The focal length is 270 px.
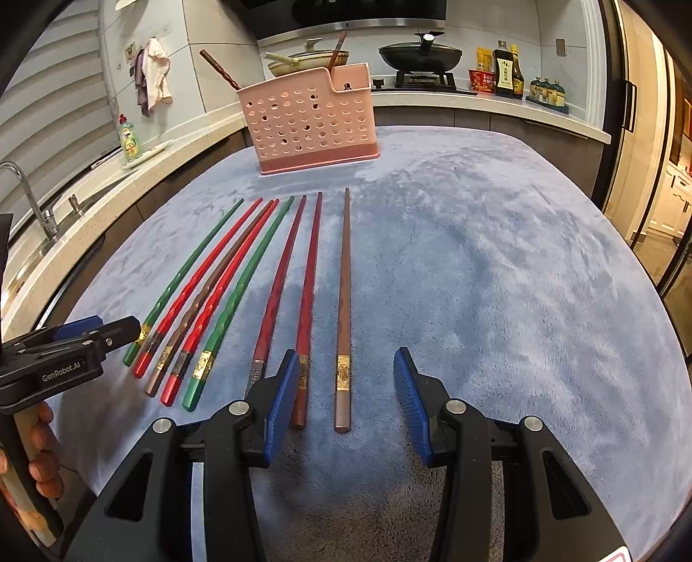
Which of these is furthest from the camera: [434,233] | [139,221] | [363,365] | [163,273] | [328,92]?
[139,221]

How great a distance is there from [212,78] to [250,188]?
0.809 m

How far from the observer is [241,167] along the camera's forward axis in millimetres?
439

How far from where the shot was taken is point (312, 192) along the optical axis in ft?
0.949

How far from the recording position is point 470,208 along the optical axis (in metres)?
0.224

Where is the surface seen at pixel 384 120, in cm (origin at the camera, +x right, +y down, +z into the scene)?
(11.2, -51.7, 68.9)

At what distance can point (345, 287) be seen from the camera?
0.176 meters

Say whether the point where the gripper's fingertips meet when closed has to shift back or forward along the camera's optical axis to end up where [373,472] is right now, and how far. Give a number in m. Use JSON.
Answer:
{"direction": "back", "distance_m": 0.033}

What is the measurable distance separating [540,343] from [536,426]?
0.079m

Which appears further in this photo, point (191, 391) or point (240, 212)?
point (240, 212)

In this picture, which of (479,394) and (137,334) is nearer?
(479,394)

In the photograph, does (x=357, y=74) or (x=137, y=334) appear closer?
(x=137, y=334)

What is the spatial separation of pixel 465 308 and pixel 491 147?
1.219ft

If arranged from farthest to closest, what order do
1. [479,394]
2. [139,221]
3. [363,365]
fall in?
[139,221] → [363,365] → [479,394]

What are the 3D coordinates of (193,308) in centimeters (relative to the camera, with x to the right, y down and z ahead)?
(-11.7, 1.3, 18.1)

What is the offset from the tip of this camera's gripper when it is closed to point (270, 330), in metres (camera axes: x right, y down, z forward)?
(-0.048, -0.013, 0.027)

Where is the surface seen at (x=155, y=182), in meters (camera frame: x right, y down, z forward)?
(-0.408, -0.231, 0.428)

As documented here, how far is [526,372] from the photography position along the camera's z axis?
113 millimetres

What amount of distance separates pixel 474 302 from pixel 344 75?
0.367 metres

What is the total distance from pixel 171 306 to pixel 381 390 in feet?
0.580

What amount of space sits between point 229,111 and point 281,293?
1037mm

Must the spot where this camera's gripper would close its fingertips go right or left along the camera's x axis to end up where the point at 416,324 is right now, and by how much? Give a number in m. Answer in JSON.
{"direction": "right", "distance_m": 0.037}

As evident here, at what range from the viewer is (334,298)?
172mm

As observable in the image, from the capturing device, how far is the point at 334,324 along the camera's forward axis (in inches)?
6.21

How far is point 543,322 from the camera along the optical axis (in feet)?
0.426

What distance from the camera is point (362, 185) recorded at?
28.3 cm

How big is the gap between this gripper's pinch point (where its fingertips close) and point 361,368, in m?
0.009
